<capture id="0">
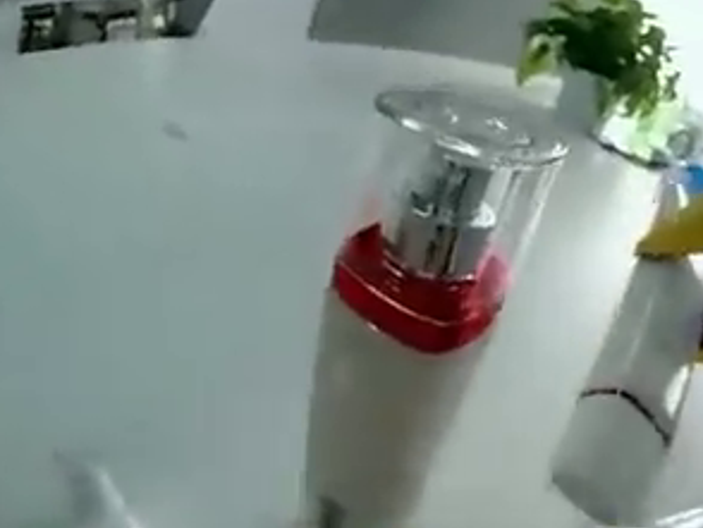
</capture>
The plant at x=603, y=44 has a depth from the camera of 944 millimeters.
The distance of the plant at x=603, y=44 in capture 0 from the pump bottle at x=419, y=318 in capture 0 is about 1098 millimeters.
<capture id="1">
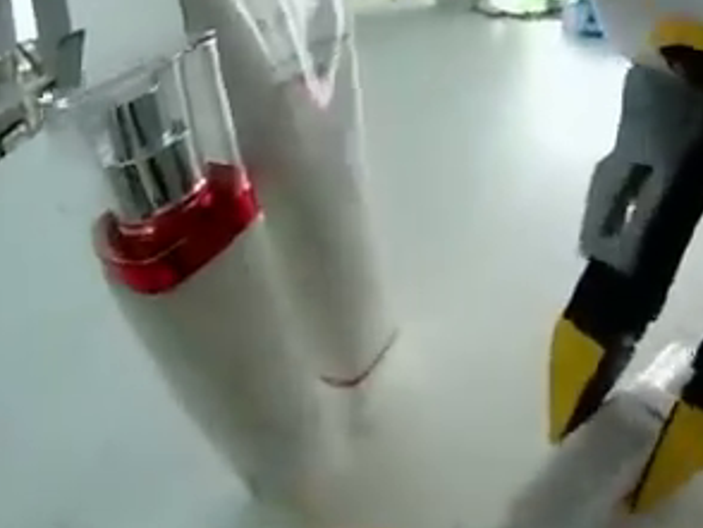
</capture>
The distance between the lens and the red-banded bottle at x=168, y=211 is 110 millimeters.
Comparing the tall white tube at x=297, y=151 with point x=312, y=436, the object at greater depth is point x=312, y=436.
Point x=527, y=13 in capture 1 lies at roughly 918 millimeters from the camera.
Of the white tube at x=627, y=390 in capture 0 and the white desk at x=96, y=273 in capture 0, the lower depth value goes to the white tube.
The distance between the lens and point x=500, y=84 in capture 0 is 1274 millimeters.
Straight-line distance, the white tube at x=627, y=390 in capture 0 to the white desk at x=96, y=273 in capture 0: 302 millimeters.
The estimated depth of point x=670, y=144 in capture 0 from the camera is 1058 millimeters.
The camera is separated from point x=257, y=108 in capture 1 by 123 millimeters.
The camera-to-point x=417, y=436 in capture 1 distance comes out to 198 millimeters.
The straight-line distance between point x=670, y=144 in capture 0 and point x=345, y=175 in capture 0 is 988 millimeters.
